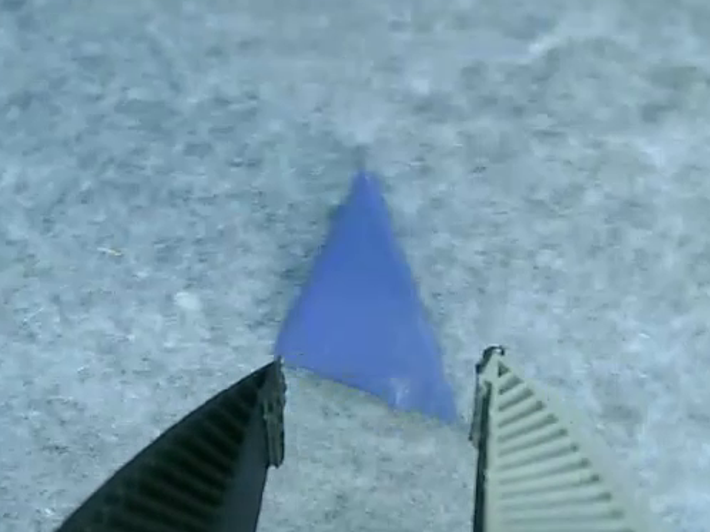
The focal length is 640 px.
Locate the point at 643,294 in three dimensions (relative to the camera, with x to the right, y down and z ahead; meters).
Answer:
(0.065, 0.007, 0.149)

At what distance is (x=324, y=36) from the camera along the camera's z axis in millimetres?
120

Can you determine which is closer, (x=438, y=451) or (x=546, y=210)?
(x=546, y=210)

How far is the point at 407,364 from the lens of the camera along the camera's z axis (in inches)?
6.06

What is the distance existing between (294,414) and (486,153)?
0.078 metres

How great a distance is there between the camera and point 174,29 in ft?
0.385

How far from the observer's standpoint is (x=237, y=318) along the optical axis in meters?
0.146

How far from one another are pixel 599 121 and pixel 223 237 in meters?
0.079

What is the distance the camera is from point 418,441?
16.6 cm

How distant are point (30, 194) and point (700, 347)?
6.06 inches

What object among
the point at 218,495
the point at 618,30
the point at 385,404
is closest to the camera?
the point at 218,495

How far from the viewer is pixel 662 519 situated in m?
0.182

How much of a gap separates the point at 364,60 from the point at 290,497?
11.4cm

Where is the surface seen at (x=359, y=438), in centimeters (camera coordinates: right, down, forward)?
(0.1, 4.4, 16.4)

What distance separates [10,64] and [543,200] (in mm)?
108

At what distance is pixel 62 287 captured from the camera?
13.9 cm

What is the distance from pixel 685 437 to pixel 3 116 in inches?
6.86

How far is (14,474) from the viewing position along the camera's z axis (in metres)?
0.163

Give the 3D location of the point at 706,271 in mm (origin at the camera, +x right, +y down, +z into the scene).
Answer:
(78, 1, 148)

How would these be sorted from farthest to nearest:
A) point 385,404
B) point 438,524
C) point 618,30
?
point 438,524, point 385,404, point 618,30

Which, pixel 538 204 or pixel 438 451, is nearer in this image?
pixel 538 204

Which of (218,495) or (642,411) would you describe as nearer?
(218,495)

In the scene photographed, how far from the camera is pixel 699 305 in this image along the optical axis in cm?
15.2
